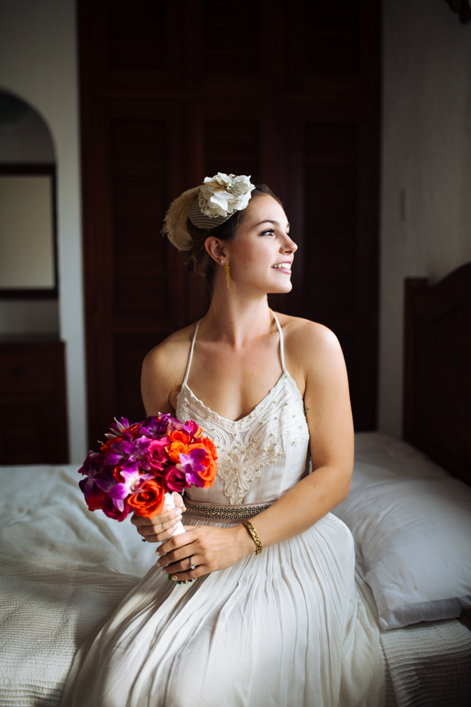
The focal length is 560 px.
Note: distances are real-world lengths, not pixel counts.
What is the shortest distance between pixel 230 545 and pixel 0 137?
3091mm

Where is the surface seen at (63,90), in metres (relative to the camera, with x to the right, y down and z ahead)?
(-0.91, -1.39, 2.96)

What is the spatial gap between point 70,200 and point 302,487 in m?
2.30

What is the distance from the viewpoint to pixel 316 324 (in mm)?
1475

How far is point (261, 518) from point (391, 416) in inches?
73.3

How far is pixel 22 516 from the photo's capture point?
180 cm

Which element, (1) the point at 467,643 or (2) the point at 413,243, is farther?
(2) the point at 413,243

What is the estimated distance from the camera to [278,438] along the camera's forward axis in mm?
1338

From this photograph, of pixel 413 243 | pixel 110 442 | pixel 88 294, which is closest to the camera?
pixel 110 442

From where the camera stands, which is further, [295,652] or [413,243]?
[413,243]

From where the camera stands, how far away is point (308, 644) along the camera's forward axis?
1.11m

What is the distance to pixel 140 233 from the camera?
3068 mm

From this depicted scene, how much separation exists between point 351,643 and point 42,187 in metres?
3.06

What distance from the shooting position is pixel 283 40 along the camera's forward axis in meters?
2.97

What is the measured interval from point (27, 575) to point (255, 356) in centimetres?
82

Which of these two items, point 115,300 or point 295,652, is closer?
point 295,652

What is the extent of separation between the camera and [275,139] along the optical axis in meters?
3.04

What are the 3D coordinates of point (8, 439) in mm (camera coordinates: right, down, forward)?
(-1243, 473, 3068)

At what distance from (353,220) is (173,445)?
2.39 m

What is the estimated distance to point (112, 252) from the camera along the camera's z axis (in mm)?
3062

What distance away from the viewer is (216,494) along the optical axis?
136 centimetres

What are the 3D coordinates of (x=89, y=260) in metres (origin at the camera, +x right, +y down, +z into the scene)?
(-0.80, -0.51, 3.06)

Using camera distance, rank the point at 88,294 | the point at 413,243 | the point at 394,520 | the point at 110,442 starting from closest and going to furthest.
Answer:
the point at 110,442 → the point at 394,520 → the point at 413,243 → the point at 88,294
